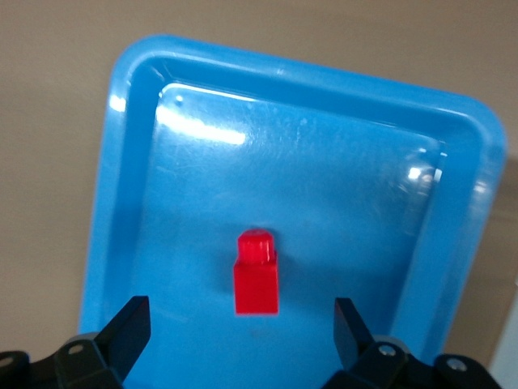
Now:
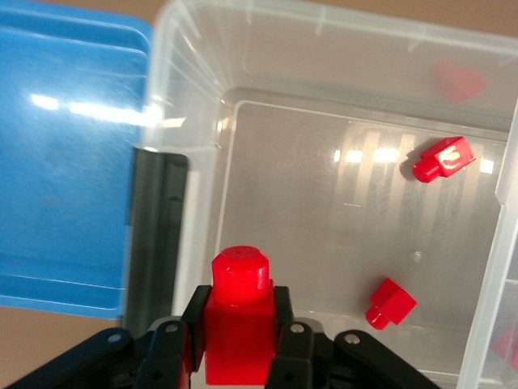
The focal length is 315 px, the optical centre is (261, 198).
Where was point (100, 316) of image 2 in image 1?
out of view
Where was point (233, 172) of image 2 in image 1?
out of view
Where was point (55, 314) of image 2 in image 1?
out of view
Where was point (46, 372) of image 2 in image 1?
on the gripper
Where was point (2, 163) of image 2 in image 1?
[203, 278]
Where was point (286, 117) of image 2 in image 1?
out of view
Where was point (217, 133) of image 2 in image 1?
out of view
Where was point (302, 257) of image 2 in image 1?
out of view
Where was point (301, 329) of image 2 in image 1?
on the gripper
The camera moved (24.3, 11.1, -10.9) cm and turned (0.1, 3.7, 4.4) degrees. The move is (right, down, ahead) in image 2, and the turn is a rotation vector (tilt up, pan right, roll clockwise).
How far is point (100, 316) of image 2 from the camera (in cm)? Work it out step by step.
In image 1: out of view, so can't triangulate
Estimated depth ≈ 36.6 cm
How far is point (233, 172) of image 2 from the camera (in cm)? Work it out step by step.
In image 1: out of view, so can't triangulate
Estimated depth ≈ 36.8 cm
